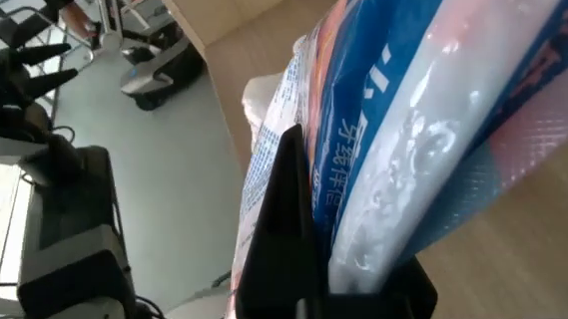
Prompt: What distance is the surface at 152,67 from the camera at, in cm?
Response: Somewhere near 180.2 cm.

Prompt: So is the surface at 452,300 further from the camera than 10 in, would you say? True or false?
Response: True.

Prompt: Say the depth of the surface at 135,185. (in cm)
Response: The depth is 175.3 cm.

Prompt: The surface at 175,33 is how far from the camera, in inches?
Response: Depth: 74.7 in.

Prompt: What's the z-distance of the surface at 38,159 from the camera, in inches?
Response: Its depth is about 22.4 in.

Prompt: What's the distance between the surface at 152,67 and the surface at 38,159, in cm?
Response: I'd say 136.8 cm.

